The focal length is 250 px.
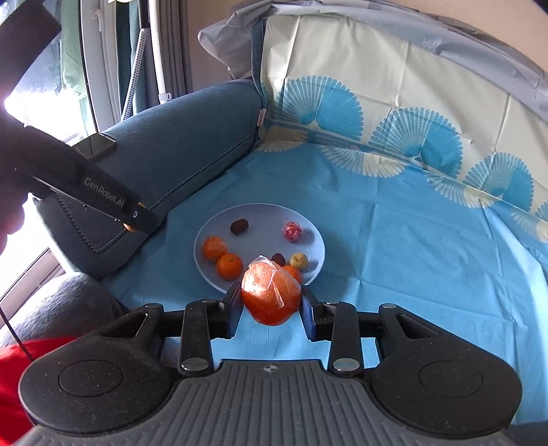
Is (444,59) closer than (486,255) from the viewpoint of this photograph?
No

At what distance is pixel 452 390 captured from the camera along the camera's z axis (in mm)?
39

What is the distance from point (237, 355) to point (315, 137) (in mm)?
601

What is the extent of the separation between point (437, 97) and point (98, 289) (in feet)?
2.69

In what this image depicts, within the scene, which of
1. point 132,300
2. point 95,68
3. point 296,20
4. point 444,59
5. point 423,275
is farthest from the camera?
point 95,68

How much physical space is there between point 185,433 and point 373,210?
51.7 centimetres

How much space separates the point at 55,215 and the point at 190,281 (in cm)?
22.1

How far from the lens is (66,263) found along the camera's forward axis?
0.30 meters

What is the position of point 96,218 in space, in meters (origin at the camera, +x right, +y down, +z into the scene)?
(-0.254, -0.017, 0.308)

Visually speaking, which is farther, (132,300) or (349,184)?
(349,184)

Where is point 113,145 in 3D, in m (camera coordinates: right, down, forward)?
(-0.254, -0.134, 0.338)

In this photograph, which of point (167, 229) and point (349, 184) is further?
point (349, 184)

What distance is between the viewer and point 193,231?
1.395 feet

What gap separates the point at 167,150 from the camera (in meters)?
0.43

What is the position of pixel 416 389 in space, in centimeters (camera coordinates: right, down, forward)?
(3.3, 3.7, 4.3)

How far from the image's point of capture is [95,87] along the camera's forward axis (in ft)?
2.60

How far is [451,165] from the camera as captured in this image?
0.56 metres

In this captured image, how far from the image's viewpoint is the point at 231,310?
103 millimetres

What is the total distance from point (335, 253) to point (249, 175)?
27.9 cm

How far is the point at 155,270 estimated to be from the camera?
1.167 feet

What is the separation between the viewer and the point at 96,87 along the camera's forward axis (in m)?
0.79

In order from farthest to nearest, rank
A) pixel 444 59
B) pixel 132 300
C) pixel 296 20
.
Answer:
pixel 296 20
pixel 444 59
pixel 132 300

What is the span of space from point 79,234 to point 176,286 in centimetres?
16.2
